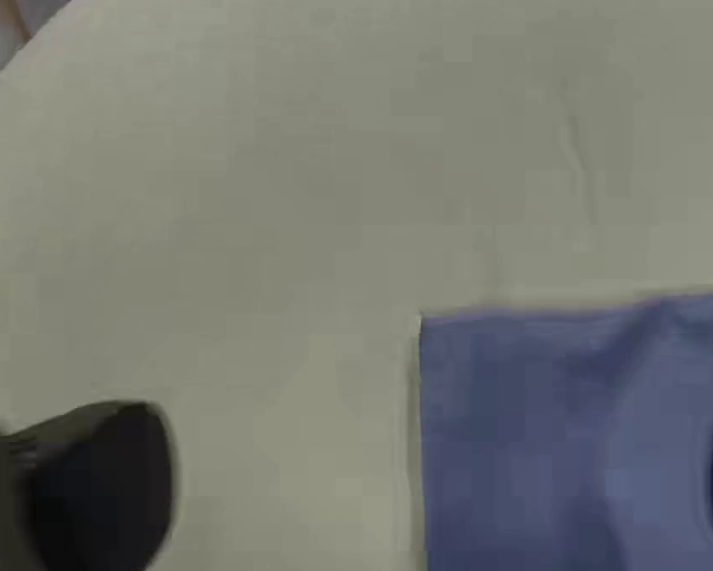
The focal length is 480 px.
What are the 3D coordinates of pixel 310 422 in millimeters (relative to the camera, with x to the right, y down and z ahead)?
(-19, 53, 185)

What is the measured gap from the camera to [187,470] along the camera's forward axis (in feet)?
0.620

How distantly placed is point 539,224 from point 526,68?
0.123 meters

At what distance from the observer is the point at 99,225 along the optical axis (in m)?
0.301

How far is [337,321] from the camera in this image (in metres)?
0.205

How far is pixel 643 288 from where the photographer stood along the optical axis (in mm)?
166

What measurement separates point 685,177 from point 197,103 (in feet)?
1.110

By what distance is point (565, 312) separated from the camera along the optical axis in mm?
172

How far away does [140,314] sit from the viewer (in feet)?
0.801

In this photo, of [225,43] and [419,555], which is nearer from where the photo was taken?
[419,555]

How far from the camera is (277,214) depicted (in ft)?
0.826

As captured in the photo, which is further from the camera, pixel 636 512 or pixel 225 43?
pixel 225 43

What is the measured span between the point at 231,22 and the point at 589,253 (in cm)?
41.8

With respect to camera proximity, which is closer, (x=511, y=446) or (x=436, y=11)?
(x=511, y=446)

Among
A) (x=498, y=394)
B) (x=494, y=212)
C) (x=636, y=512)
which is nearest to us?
(x=636, y=512)

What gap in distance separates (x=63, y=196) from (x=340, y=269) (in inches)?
10.46

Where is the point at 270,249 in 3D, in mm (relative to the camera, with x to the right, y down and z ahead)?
(-43, -17, 240)

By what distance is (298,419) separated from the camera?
18.7cm

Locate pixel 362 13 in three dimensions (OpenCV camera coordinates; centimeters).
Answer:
(-0.1, -22.3, 35.6)

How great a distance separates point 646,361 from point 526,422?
47 millimetres

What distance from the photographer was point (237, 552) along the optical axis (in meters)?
0.165

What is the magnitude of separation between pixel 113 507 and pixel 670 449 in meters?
0.154

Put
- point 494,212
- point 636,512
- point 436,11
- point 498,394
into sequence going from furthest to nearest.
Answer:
point 436,11
point 494,212
point 498,394
point 636,512
